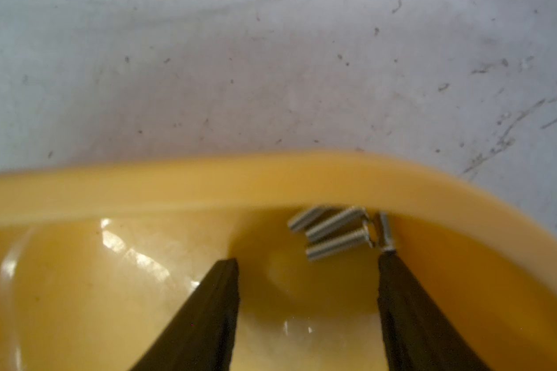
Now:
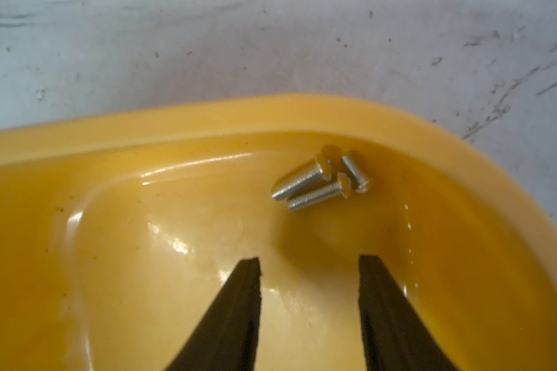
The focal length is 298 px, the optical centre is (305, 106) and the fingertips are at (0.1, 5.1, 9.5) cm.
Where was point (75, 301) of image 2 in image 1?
[9, 353]
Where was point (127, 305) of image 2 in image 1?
[76, 354]
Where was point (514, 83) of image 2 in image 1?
[520, 115]
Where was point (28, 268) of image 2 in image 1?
out of view
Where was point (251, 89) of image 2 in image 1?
[238, 106]
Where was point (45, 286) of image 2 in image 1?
out of view
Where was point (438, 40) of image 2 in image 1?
[446, 64]
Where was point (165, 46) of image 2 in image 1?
[138, 50]
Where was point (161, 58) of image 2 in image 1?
[132, 64]
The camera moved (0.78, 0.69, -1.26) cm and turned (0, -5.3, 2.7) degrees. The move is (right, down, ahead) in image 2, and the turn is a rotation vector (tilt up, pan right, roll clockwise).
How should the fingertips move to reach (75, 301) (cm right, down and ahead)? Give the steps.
Match in image 1: (9, 353)
Lens distortion: small
Corrected for the turn = (9, 353) rotated by (0, 5.3, -2.7) degrees = (70, 345)
Parallax in y = 345 - 301 = 44 px
Pixels from centre = 345 - 106 = 239 px
Depth = (focal length * move down - pixels from centre * move ahead) / parallax = (298 * 0.69 - 239 * (-1.26)) / 44 = (205.62 - (-301.14)) / 44 = 506.76 / 44 = 11.5 cm
Right of the camera ~ -8.9 cm
Down from the camera ~ 7.1 cm
From the fingertips = (right, down, depth) - fingertips = (-8.9, 7.1, 11.5) - (0.1, 5.1, 9.5) = (-9.0, 2.0, 2.0) cm
Would the fingertips close on that exact spot? no
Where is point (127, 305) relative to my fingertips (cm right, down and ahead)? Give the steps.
Match in image 1: (76, 354)
Lens distortion: small
Corrected for the turn = (76, 354) rotated by (0, 5.3, -2.7) degrees = (128, 348)
Parallax in y = 348 - 305 = 43 px
Pixels from centre = 348 - 106 = 242 px
Depth = (focal length * move down - pixels from centre * move ahead) / parallax = (298 * 0.69 - 242 * (-1.26)) / 43 = (205.62 - (-304.92)) / 43 = 510.54 / 43 = 11.9 cm
Right of the camera ~ -7.1 cm
Down from the camera ~ 7.4 cm
From the fingertips = (right, down, depth) - fingertips = (-7.1, 7.4, 11.9) - (0.1, 5.1, 9.5) = (-7.2, 2.3, 2.4) cm
Would the fingertips close on that exact spot? no
